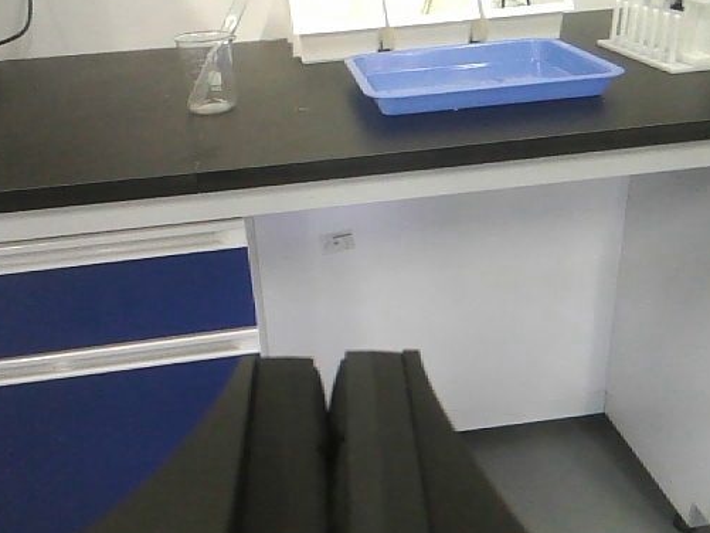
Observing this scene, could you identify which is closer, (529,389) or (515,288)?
(515,288)

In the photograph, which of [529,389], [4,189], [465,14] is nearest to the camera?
[4,189]

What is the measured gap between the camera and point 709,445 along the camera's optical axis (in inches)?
43.96

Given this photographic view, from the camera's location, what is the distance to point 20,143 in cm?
83.1

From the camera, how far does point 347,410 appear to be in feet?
0.317

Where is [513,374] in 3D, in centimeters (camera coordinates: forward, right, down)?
(138.2, 30.9, 21.0)

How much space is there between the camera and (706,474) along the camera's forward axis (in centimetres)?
113.9

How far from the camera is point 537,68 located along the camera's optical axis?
1.043 m

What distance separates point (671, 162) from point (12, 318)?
767 mm

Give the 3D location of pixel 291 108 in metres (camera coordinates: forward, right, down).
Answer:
(0.913, -0.083, -0.209)

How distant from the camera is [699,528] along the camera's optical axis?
121.7 centimetres

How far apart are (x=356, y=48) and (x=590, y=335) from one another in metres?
0.702

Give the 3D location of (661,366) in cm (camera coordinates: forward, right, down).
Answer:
(121.5, 51.7, 16.8)

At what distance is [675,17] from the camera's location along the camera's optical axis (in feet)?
3.181

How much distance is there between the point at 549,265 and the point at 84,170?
84.6cm

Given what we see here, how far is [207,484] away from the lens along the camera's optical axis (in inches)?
3.20

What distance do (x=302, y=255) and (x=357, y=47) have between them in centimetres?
36.2

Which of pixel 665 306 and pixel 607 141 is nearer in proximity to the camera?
pixel 607 141

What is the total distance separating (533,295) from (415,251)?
9.81 inches

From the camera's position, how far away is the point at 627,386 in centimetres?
134.5

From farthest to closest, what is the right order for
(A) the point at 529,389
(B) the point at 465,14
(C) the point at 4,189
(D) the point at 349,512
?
(A) the point at 529,389 → (B) the point at 465,14 → (C) the point at 4,189 → (D) the point at 349,512

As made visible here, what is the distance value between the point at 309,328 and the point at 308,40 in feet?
1.640

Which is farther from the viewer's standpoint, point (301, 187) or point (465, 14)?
point (465, 14)
